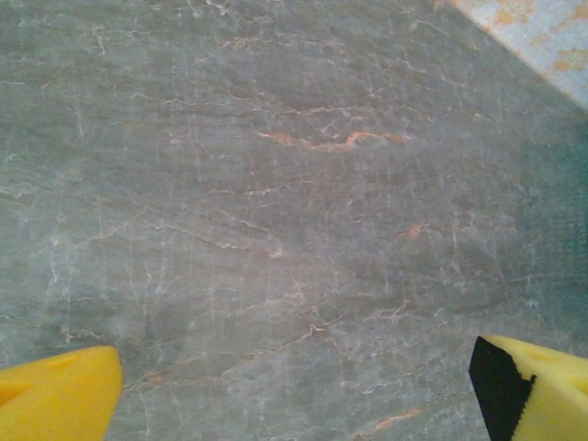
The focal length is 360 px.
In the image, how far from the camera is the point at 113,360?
3.59 inches

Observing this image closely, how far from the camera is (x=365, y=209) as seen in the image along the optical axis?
0.343 meters

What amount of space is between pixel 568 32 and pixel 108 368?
0.676 m

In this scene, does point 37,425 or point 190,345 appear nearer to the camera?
point 37,425

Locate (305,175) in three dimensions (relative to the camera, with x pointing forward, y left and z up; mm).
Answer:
(319, -14, 40)

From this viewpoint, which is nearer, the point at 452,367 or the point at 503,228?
the point at 452,367

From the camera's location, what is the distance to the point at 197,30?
0.975ft

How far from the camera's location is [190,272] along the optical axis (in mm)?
256

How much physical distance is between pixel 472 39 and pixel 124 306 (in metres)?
0.540

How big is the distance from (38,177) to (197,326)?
0.140 metres

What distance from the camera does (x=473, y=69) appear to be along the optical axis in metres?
0.480

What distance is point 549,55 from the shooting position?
0.543 metres

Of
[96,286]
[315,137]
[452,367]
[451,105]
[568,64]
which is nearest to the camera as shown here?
[96,286]

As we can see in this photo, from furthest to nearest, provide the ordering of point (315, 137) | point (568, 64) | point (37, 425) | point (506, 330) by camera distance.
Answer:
1. point (568, 64)
2. point (506, 330)
3. point (315, 137)
4. point (37, 425)

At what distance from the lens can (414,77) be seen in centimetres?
41.8

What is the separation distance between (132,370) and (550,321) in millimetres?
482

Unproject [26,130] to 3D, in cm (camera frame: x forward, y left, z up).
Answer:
(22.6, 16.7, 5.8)

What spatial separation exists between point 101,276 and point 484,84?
512 millimetres

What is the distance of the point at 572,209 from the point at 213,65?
0.548 m

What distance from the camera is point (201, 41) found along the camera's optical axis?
297 mm

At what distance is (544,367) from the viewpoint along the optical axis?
71 millimetres

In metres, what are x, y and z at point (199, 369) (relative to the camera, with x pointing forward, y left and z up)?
(0.246, 0.061, -0.102)

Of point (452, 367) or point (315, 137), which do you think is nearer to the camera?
point (315, 137)
